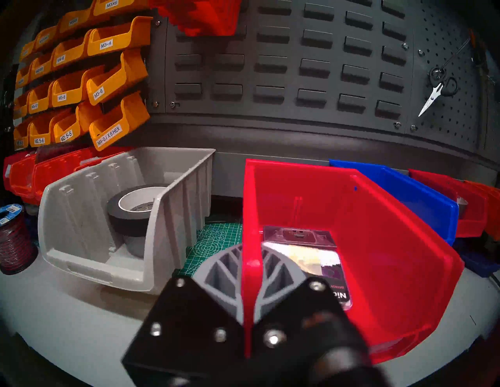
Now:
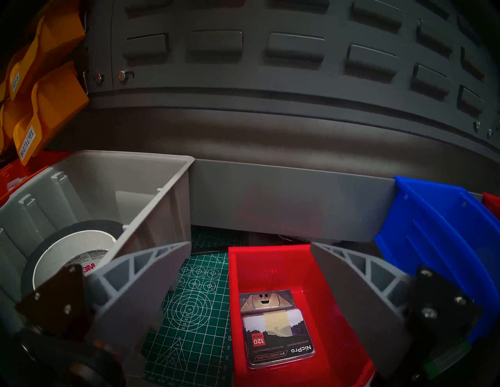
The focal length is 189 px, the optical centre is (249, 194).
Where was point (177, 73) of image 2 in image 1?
[206, 106]
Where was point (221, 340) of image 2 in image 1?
hidden
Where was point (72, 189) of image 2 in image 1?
[138, 168]
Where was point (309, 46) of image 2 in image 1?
[276, 92]
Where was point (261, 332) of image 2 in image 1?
hidden
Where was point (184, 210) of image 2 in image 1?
[208, 180]
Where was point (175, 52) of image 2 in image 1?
[205, 94]
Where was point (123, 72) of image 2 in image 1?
[173, 102]
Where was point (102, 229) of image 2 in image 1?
[159, 186]
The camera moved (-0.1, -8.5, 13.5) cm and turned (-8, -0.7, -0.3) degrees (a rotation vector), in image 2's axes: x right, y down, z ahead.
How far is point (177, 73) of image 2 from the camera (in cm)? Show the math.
Same point in image 1: (206, 106)
Lens distortion: too large to triangulate
Depth ≈ 17.3 cm
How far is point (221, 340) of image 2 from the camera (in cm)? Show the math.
Same point in image 1: hidden, so can't triangulate
Depth ≈ 17.8 cm
